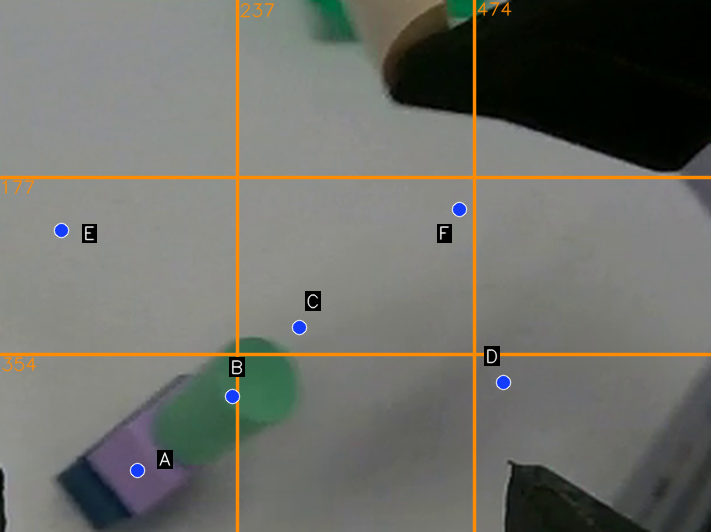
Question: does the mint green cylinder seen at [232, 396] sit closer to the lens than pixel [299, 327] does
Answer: yes

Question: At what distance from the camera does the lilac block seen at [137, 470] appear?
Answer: 32.3 cm

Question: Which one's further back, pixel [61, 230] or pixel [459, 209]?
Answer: pixel [459, 209]

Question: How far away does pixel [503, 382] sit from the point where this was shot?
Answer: 52.2 cm

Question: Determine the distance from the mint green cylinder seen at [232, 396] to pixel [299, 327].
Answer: 18.3 cm

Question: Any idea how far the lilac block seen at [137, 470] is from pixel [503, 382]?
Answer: 25.8 cm

